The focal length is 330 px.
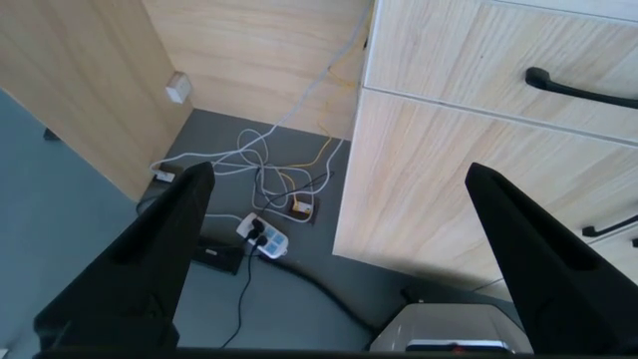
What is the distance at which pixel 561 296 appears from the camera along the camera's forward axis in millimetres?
81

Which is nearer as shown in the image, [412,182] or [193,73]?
[412,182]

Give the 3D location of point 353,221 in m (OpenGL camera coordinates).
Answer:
(0.074, -0.087, -0.757)

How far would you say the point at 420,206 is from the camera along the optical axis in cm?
62.4

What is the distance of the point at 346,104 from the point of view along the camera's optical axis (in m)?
1.06

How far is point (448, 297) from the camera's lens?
0.99 meters

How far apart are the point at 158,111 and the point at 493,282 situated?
44.04 inches

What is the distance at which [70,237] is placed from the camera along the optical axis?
1042mm

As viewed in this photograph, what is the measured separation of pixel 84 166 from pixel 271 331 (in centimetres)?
85.7

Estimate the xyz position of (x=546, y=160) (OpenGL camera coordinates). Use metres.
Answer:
(0.294, 0.030, -0.437)

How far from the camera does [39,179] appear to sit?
1.12 metres

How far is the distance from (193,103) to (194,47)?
0.28 m

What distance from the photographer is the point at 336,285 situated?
1.00m

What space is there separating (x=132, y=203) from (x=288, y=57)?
0.69 meters

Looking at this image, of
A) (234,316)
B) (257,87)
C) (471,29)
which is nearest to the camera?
(471,29)

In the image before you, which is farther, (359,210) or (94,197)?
(94,197)

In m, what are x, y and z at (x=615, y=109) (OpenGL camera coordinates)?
(0.304, 0.077, -0.350)

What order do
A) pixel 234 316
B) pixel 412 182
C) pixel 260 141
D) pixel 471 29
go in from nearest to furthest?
pixel 471 29
pixel 412 182
pixel 234 316
pixel 260 141

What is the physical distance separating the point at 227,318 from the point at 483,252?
2.292 feet

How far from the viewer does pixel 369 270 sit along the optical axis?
1.03m

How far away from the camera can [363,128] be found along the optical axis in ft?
1.54

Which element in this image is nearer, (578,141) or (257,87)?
(578,141)

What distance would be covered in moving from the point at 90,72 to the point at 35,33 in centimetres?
13.9
